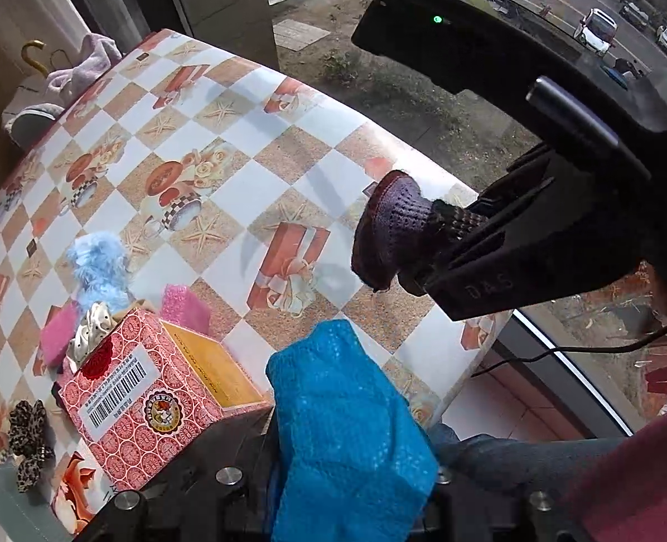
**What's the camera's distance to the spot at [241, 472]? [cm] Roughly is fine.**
around 7 centimetres

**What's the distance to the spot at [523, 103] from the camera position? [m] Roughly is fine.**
around 0.07 metres

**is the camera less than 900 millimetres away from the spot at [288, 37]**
no

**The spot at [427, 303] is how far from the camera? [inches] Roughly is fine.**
around 12 inches

